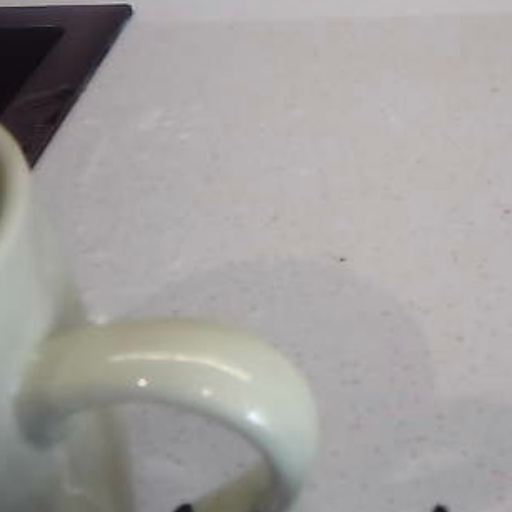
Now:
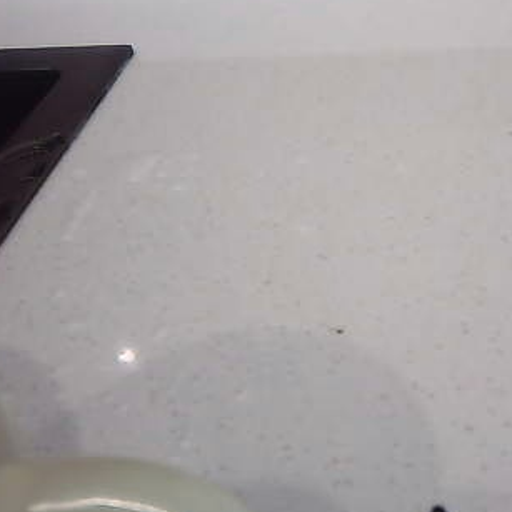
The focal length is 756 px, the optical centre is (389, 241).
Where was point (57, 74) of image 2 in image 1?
[61, 30]
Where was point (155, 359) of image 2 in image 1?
[176, 283]
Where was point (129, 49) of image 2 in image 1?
[128, 8]
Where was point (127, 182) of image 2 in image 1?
[136, 130]
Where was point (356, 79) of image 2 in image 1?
[348, 38]
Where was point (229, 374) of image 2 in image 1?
[243, 295]
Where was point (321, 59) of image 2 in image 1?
[313, 20]
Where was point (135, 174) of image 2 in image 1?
[143, 123]
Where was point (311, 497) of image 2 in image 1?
[322, 394]
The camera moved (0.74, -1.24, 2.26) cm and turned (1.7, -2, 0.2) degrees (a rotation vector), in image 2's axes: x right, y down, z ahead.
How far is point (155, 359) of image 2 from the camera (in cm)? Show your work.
Match in image 1: (176, 283)
Lens distortion: small
With the camera's turn undone = (176, 283) rotated by (-1.7, 2, -0.2) degrees = (204, 306)
Parallax in y = 306 - 359 = -53 px
Pixels from centre = 306 - 241 = 65 px
Depth = (focal length * move down - pixels from centre * move ahead) / parallax = (756 * (-1.24) - 65 * 2.26) / (-53) = (-937.44 - 146.9) / (-53) = -1084.34 / (-53) = 20.5 cm
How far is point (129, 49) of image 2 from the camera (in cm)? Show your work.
Match in image 1: (128, 8)
Lens distortion: small
With the camera's turn undone = (128, 8) rotated by (-1.7, 2, -0.2) degrees = (159, 36)
Parallax in x = 159 - 129 = 30 px
Pixels from centre = 159 - 389 = -230 px
Depth = (focal length * move right - pixels from centre * move ahead) / parallax = (756 * 0.74 - (-230) * 2.26) / 30 = (559.44 - (-519.8)) / 30 = 1079.24 / 30 = 36.0 cm
